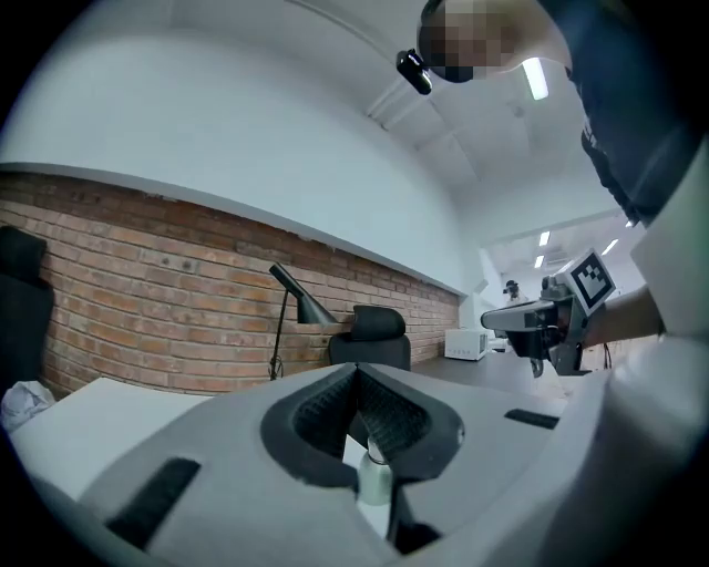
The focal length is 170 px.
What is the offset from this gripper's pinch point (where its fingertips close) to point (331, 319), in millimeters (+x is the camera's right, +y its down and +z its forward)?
(-81, 77, 458)

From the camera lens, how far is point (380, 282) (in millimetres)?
1063

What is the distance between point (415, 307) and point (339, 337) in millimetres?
809

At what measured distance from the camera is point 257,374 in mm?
546

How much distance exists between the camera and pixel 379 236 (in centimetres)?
91.3

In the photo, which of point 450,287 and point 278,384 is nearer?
point 278,384

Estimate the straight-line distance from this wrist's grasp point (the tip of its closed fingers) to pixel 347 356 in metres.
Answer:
0.64

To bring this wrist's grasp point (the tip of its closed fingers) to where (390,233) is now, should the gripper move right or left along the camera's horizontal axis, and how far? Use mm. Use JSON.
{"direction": "right", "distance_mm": 223}

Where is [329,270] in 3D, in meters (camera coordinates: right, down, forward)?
(-0.117, -0.056, 0.837)

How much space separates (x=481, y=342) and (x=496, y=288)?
3237 millimetres

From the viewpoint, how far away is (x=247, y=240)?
23.88 inches

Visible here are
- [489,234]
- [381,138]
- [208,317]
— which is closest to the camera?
[208,317]

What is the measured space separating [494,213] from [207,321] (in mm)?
3104

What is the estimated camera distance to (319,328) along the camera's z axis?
749mm

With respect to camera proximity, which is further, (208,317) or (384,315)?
(384,315)

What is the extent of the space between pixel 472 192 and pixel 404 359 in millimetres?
2782

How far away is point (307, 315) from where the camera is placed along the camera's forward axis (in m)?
0.55

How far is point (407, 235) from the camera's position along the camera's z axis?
1.12 m

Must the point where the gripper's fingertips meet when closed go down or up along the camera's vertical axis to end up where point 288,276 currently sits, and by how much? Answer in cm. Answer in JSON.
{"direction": "up", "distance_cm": 7.3}

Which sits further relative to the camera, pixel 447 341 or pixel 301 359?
pixel 447 341

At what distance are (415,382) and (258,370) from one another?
2.231ft

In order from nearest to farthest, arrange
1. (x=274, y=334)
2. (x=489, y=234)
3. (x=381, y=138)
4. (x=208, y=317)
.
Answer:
(x=208, y=317) → (x=274, y=334) → (x=381, y=138) → (x=489, y=234)

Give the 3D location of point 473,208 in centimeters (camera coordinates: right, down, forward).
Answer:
(183.9, -111.6, 210.2)

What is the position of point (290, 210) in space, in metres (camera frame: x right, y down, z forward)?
(-0.241, -0.277, 0.600)

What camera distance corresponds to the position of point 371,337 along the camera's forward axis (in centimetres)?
78.4

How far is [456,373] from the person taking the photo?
0.85 m

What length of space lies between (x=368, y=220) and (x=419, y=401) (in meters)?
0.90
